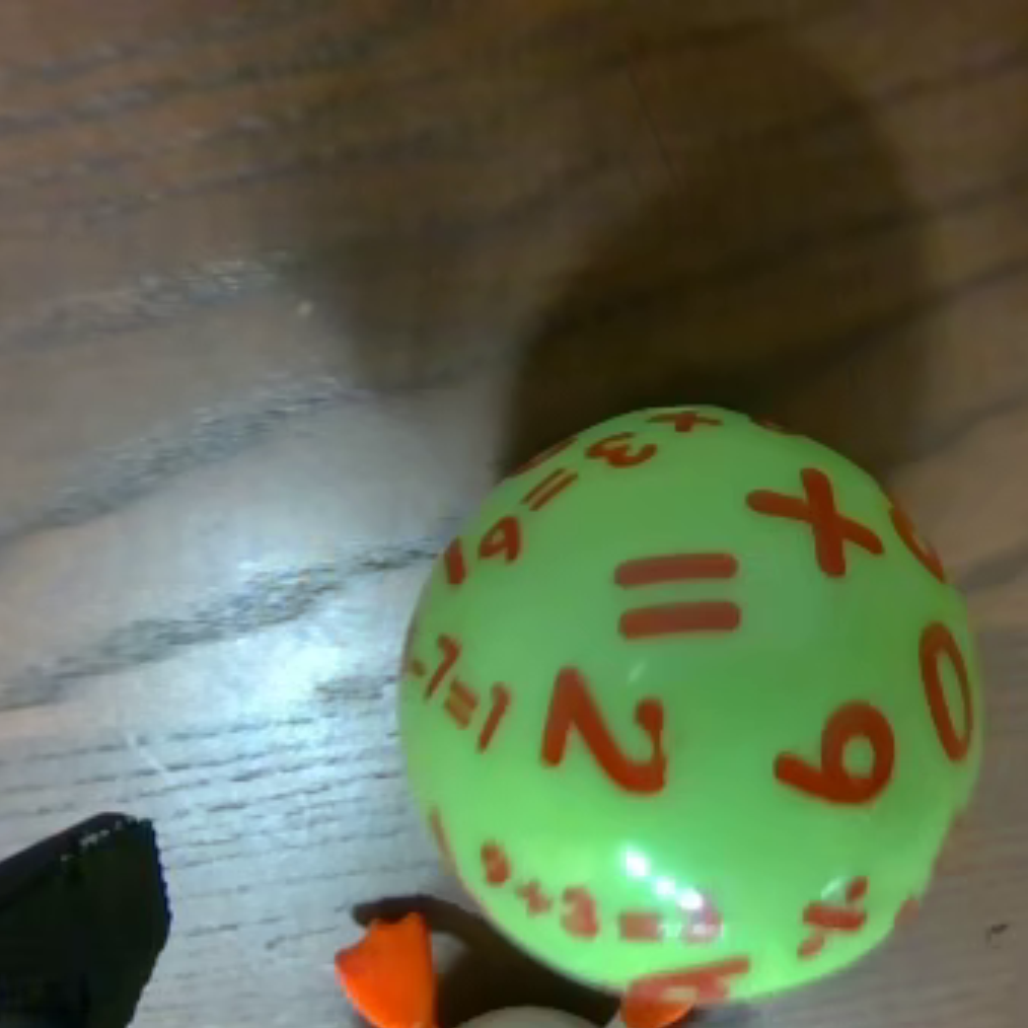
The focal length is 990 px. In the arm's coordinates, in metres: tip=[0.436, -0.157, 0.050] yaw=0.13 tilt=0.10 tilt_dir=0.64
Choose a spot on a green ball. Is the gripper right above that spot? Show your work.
Green ball: at (691, 719)
Going straight down, the gripper lands at: (615, 905)
Error right in the image ≈ 0.006 m
Error up in the image ≈ 0.022 m
Image right, in the arm's axes = (cos(yaw), sin(yaw)) = (cos(0.13), sin(0.13)) = (0.992, 0.130)
Image up, in the arm's axes = (-sin(yaw), cos(yaw)) = (-0.130, 0.992)
Move = error right * image right + error up * image up = 0.006 * (0.992, 0.130) + 0.022 * (-0.130, 0.992) = (0.003, 0.023) m
Target = tip + move = (0.436, -0.157) + (0.003, 0.023) = (0.439, -0.134) m
Length of the move = sqrt(0.003^2 + 0.023^2) = 0.023 m
Lined up (within 0.02 m)? 0.023 >= 0.02, so no
